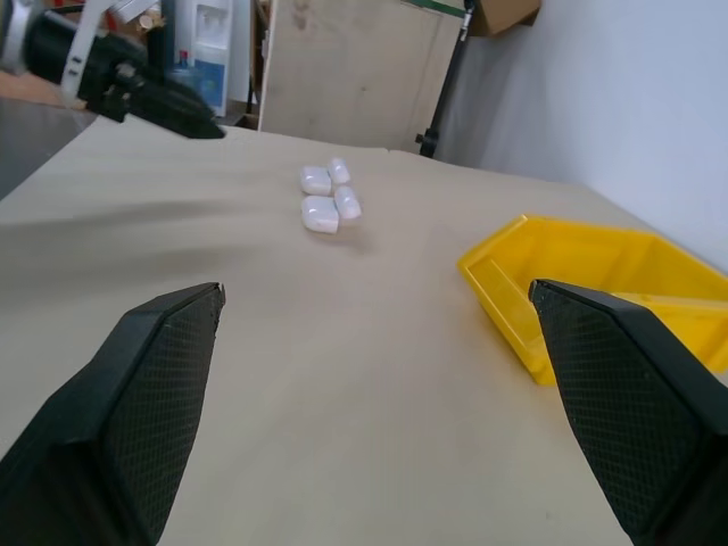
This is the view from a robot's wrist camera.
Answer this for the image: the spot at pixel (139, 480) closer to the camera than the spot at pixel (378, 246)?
Yes
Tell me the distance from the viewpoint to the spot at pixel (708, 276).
It's 347 mm away.
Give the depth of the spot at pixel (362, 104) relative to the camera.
Around 978 mm.
